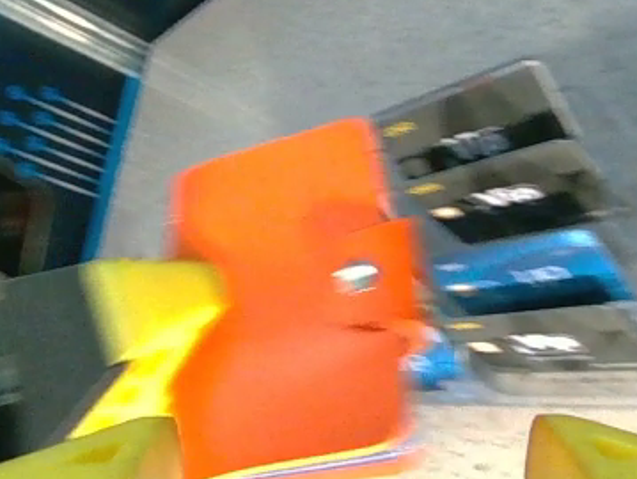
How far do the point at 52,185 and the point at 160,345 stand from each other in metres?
0.758

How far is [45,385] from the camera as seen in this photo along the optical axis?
0.644ft

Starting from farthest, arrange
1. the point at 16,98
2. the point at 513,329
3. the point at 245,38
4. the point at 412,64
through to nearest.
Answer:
the point at 16,98 → the point at 245,38 → the point at 412,64 → the point at 513,329

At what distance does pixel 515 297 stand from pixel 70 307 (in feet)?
0.624

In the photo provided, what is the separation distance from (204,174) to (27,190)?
8.5cm

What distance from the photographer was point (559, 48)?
0.389 meters

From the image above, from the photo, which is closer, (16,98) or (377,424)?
(377,424)

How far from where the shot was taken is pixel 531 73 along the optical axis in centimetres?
25.1

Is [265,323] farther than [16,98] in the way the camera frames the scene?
No

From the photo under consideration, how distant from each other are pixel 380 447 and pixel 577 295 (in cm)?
14.9

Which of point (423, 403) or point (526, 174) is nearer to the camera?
point (526, 174)

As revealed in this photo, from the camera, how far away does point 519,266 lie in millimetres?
291

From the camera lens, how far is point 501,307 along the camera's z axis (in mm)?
318

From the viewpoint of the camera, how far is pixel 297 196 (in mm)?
214

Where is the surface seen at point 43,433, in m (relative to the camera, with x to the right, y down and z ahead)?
(-0.073, 0.052, 0.191)

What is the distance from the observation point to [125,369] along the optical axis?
19.2cm

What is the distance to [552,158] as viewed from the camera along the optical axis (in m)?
0.258

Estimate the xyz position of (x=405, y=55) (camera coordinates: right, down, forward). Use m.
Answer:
(0.063, -0.134, 0.497)

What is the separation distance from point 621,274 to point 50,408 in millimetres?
208

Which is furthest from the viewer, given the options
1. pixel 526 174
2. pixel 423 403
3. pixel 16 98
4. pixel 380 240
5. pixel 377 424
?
pixel 16 98

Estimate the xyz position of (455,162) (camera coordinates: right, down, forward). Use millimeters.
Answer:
(59, -33, 297)

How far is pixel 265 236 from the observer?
0.215 m

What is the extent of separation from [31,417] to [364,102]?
37.6cm
